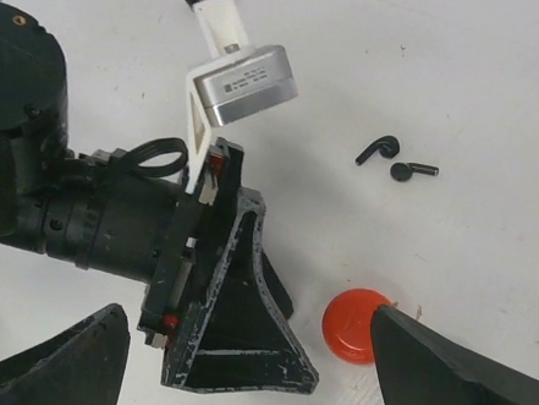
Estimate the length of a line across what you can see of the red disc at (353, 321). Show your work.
Actual size: about 4.6 cm
Endpoints: (342, 358), (363, 289)
Size in the image = sqrt((363 - 342)^2 + (358 - 289)^2) = 72 px
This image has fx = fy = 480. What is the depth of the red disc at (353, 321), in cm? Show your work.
Depth = focal length * actual size / size in the image = 480 * 4.6 / 72 = 30.7 cm
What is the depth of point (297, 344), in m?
0.249
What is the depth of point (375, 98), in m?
0.371
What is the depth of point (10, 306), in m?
0.422
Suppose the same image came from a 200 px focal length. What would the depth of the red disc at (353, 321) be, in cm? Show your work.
Depth = focal length * actual size / size in the image = 200 * 4.6 / 72 = 12.8 cm
